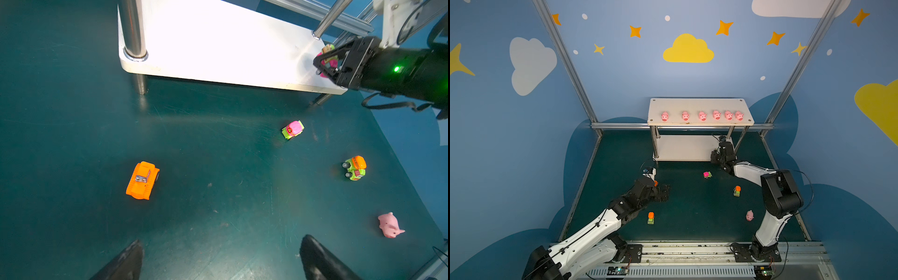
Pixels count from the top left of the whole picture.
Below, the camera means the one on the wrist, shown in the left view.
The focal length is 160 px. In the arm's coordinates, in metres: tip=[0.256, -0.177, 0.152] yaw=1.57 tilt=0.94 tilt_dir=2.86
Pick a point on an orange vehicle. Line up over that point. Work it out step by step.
Orange vehicle: pixel (142, 180)
Where the gripper would land: (182, 237)
Offset right in the image ≈ -0.058 m
Offset up in the image ≈ 0.061 m
Image right, in the arm's axes = (cos(yaw), sin(yaw)) = (cos(1.57), sin(1.57)) = (0.001, 1.000)
Image up, in the arm's axes = (-sin(yaw), cos(yaw)) = (-1.000, 0.001)
Move = offset right × image right + offset up × image up = -0.058 × (0.001, 1.000) + 0.061 × (-1.000, 0.001) = (-0.061, -0.058) m
Goal = tip + move = (0.256, -0.177) + (-0.061, -0.058) = (0.195, -0.235) m
Distance to move = √((-0.061)² + (-0.058)²) = 0.084 m
Lined up before moving (within 0.02 m)? 0.084 ≥ 0.02, so no
